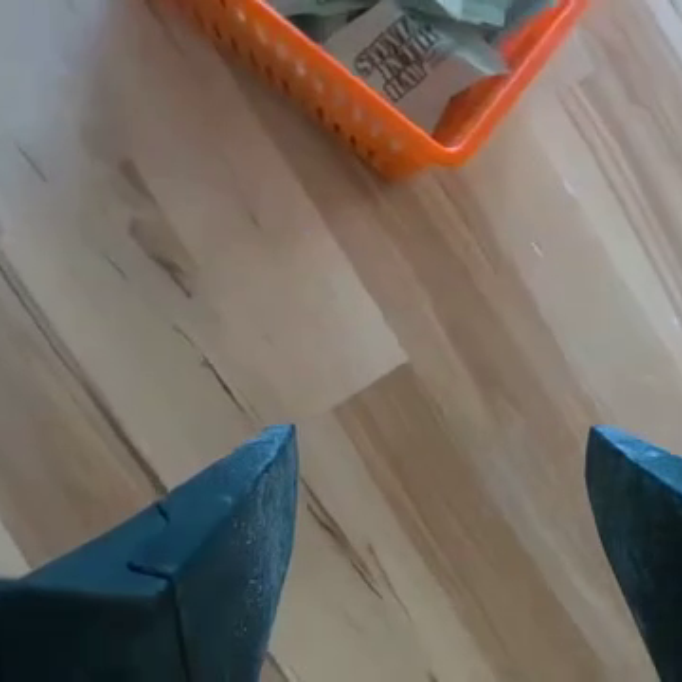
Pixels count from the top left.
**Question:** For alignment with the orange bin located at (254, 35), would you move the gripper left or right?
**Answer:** In this image, the orange bin located at (254, 35) sits on the gripper's left.

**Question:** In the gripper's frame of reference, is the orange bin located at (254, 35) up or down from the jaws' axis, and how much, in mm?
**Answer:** The gripper's vertical error to the orange bin located at (254, 35), expressed in its own frame, is 78 mm up.

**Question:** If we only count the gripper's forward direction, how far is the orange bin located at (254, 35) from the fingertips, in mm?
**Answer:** For the fingertips to be even with the orange bin located at (254, 35), the arm must advance 110 mm.

